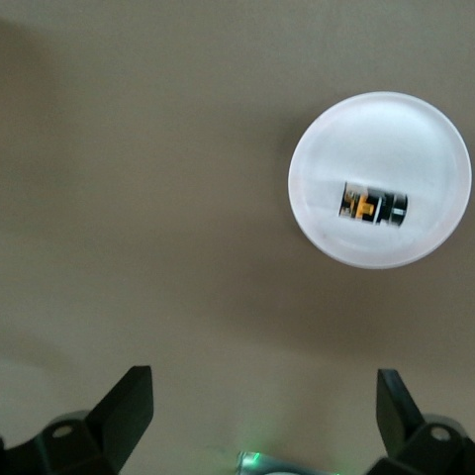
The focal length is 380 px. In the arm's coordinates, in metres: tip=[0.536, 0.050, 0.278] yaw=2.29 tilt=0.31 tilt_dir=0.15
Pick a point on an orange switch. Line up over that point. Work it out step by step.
Orange switch: pixel (369, 208)
Spot straight below the gripper: (323, 202)
Offset right in the image ≈ 0.048 m
Offset up in the image ≈ 0.003 m
Image right, in the arm's axes = (cos(yaw), sin(yaw)) = (cos(2.29), sin(2.29)) = (-0.659, 0.752)
Image up, in the arm's axes = (-sin(yaw), cos(yaw)) = (-0.752, -0.659)
Move = offset right * image right + offset up * image up = 0.048 * (-0.659, 0.752) + 0.003 * (-0.752, -0.659) = (-0.034, 0.034) m
Target = tip + move = (0.536, 0.050) + (-0.034, 0.034) = (0.502, 0.084) m
Distance to move = sqrt((-0.034)^2 + 0.034^2) = 0.048 m
Lined up to begin with (within 0.02 m)? 0.048 >= 0.02, so no
